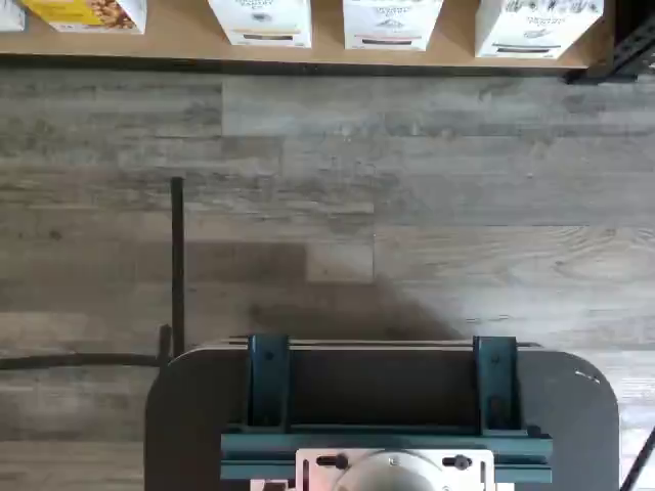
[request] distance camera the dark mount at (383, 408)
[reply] 639 millimeters
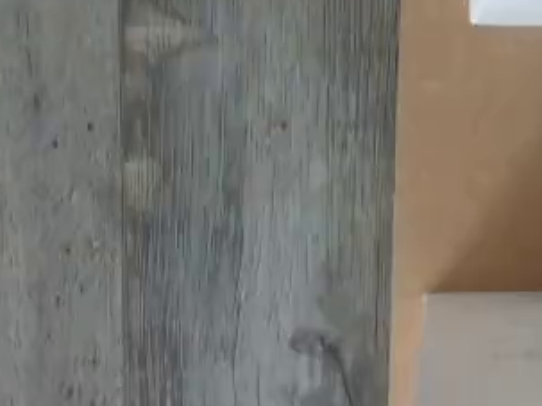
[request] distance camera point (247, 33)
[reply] 368 millimeters
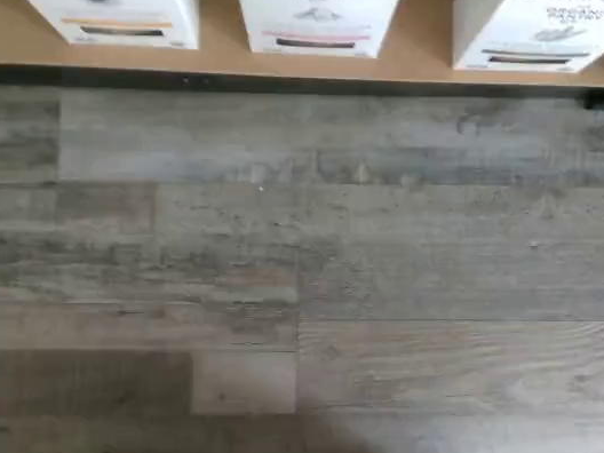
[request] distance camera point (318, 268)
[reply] 715 millimeters
